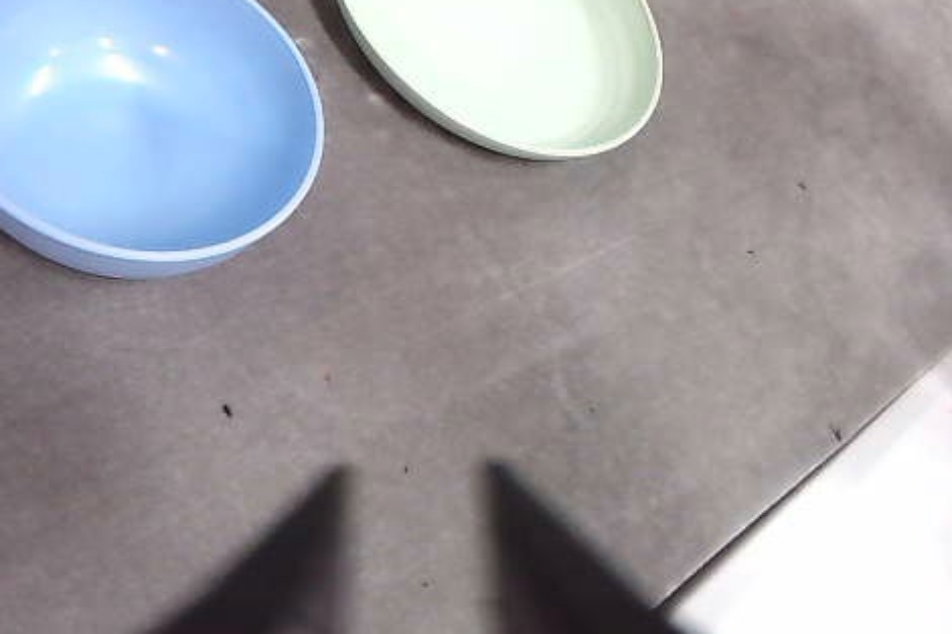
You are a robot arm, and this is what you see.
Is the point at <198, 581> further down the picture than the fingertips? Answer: yes
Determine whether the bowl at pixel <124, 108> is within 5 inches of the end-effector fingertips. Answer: no
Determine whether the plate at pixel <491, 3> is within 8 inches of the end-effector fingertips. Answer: no
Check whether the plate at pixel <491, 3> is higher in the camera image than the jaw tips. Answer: yes
